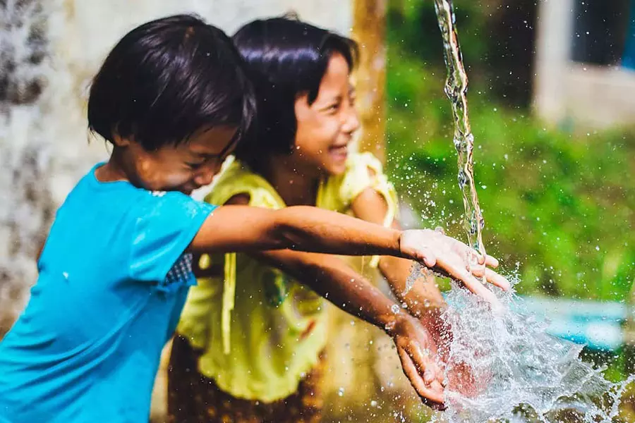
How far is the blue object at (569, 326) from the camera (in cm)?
266.4
